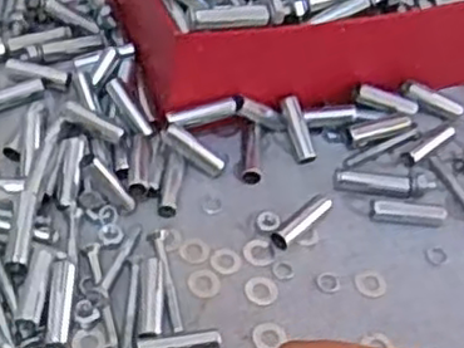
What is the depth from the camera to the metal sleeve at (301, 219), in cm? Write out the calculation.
Opposite edges: (273, 245), (331, 198)
Actual size across the line of sight ≈ 4.0 cm
Size in the image = √((331 − 273)² + (245 − 198)²) = 75 px
Focal length ≈ 820 px
Distance = focal length × actual size ÷ size in the image = 820 × 4.0 ÷ 75 = 43.7 cm
